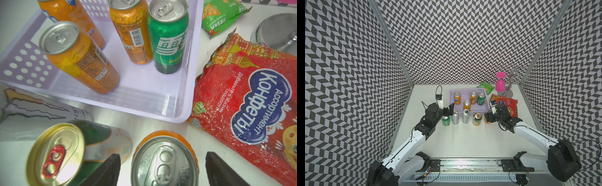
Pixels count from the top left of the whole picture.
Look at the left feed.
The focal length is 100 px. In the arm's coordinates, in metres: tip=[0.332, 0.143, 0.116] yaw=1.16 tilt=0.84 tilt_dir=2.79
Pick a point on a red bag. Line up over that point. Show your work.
Red bag: pixel (224, 96)
Where the gripper would land: (157, 156)
Gap right in the image ≈ 0.111 m
Gap up in the image ≈ 0.080 m
Image right, in the arm's axes = (cos(yaw), sin(yaw)) = (cos(1.16), sin(1.16)) = (0.399, 0.917)
Image up, in the arm's axes = (-sin(yaw), cos(yaw)) = (-0.917, 0.399)
Move = gap right · image right + gap up · image up = 0.111 · (0.399, 0.917) + 0.080 · (-0.917, 0.399) = (-0.029, 0.134) m
New position = tip + move = (0.332, 0.143) + (-0.029, 0.134) = (0.303, 0.277) m
Length of the move = √((-0.029)² + 0.134²) = 0.137 m
Lined up before the move (within 0.02 m)? 0.137 ≥ 0.02, so no
